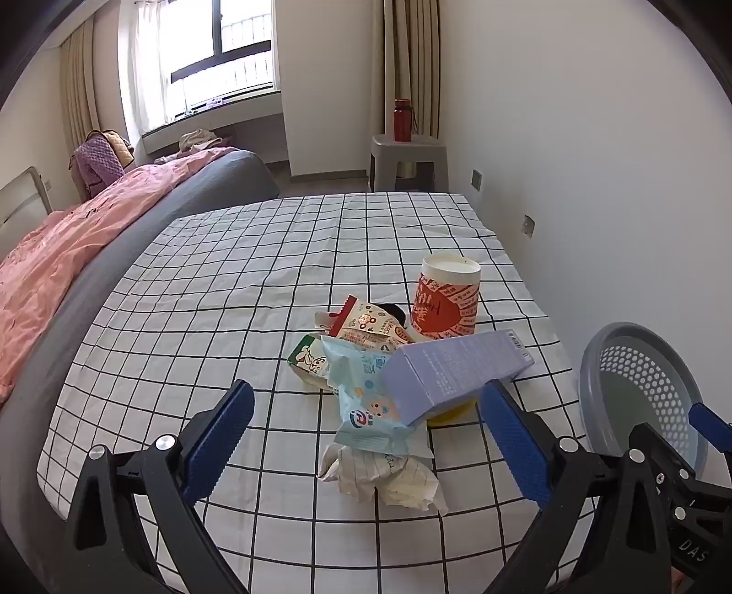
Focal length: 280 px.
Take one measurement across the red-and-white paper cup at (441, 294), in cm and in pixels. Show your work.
Real span ≈ 5.6 cm
Opposite edges: (416, 292), (478, 299)
Span in pixels = sqrt((478 - 416)^2 + (299 - 292)^2) = 62 px
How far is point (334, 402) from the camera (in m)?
0.243
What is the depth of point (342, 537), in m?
0.156
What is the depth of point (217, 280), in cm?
37.7
